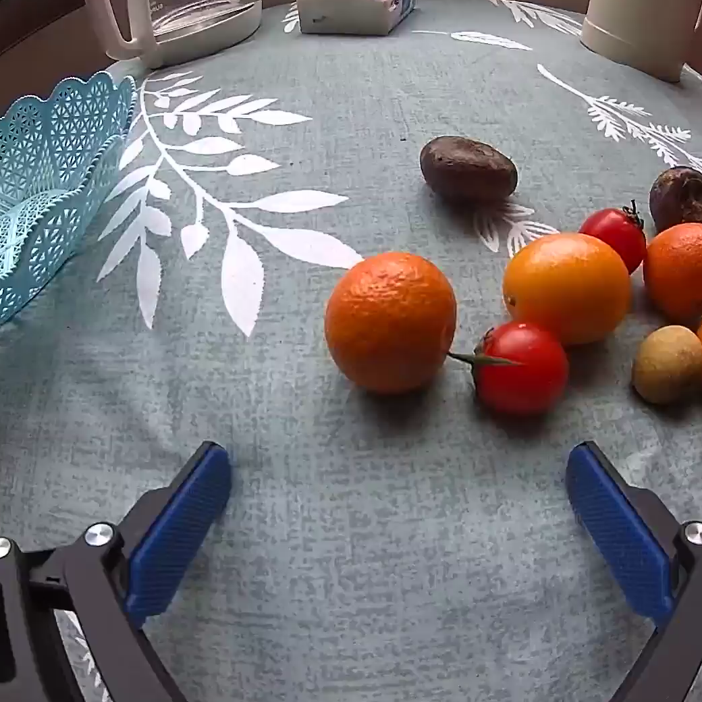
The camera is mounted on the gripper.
Question: distance camera the orange seen at (389, 316)
Answer: about 10.3 centimetres

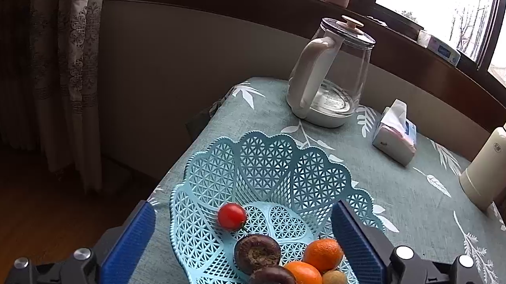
Question: distance camera the light blue lattice basket seen at (288, 188)
Answer: about 28.2 centimetres

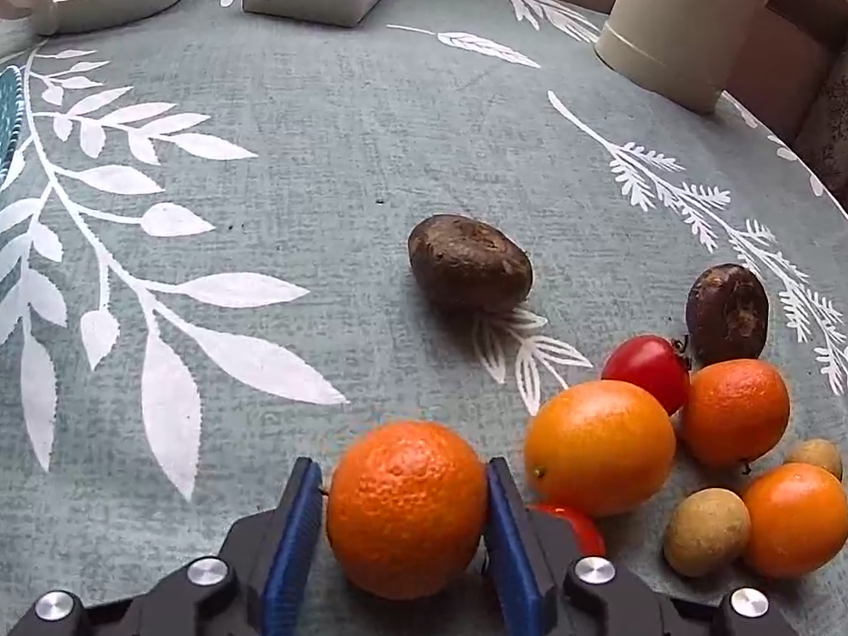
Question: distance camera the orange seen at (409, 485)
Answer: about 10.1 centimetres

